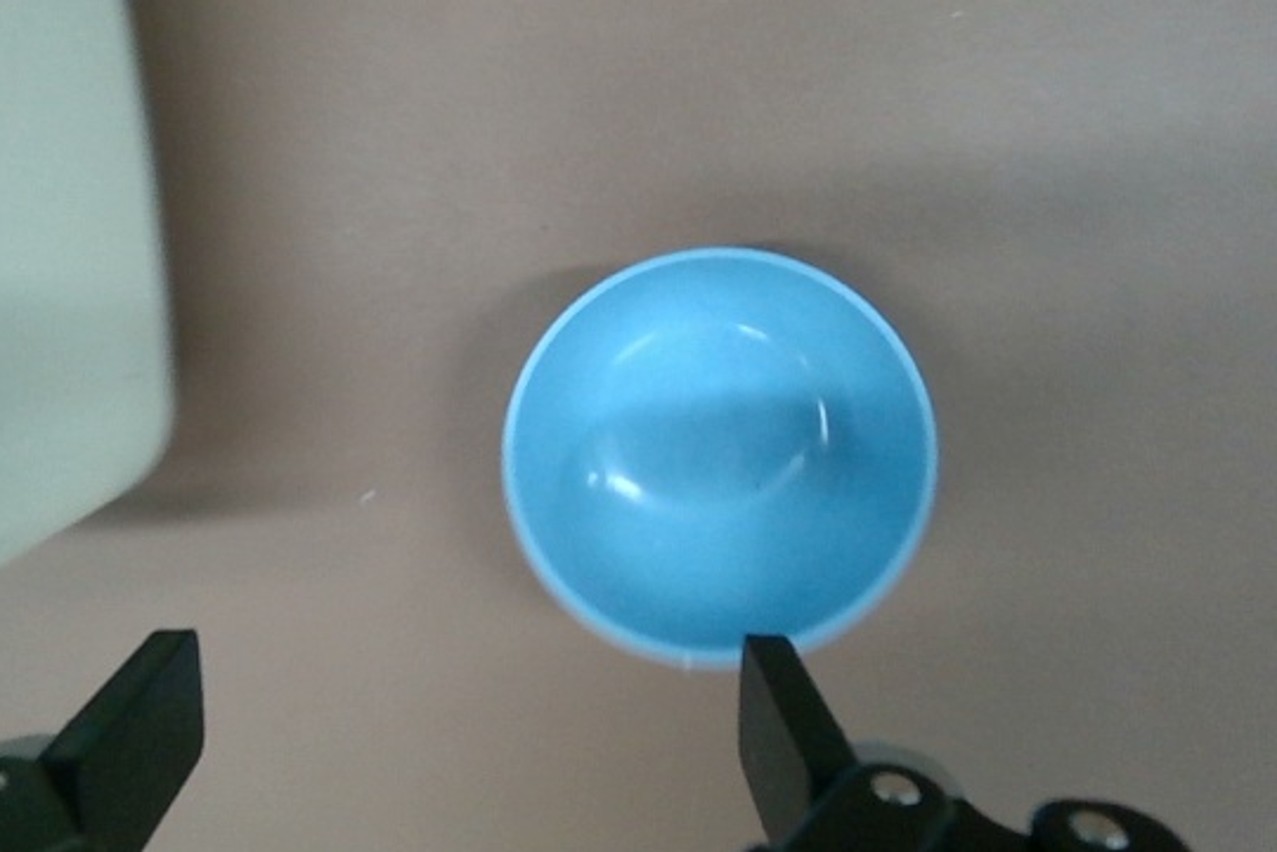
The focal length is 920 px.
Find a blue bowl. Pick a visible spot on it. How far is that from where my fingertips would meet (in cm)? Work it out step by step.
Where the fingertips would meet: at (470, 688), depth ≈ 16.4 cm
Blue bowl: at (722, 420), depth ≈ 32.9 cm
Forward = object depth - fingertip depth = 32.9 - 16.4 = 16.5 cm
Right of the fingertips ≈ 8.0 cm
Down from the fingertips ≈ -3.4 cm
Distance = √(forward² + right² + down²) = √(16.5² + 8.0² + (-3.4)²) = 18.6 cm
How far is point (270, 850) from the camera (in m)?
0.378
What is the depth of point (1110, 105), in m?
0.316
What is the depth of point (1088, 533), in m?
0.337
